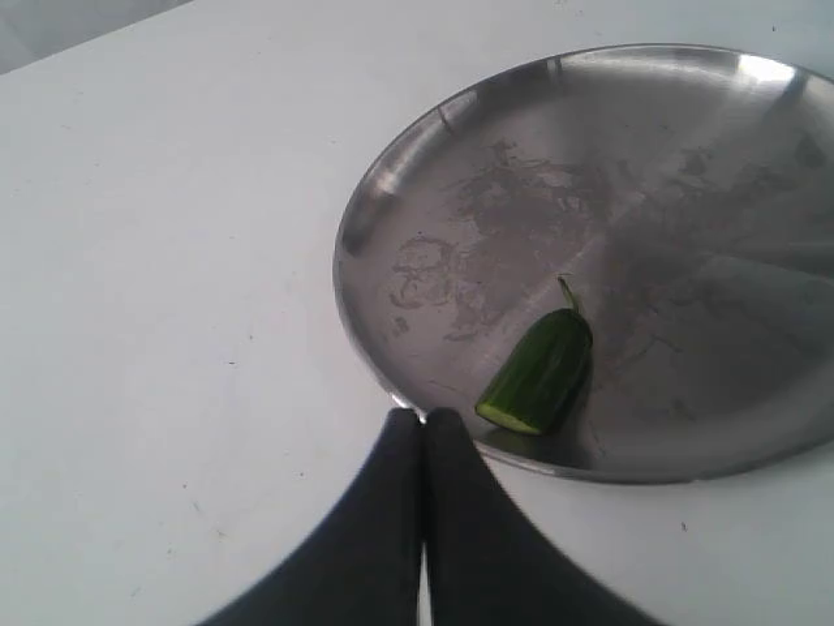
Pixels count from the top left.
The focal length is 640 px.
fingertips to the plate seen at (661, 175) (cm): 22.8
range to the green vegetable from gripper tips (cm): 9.0
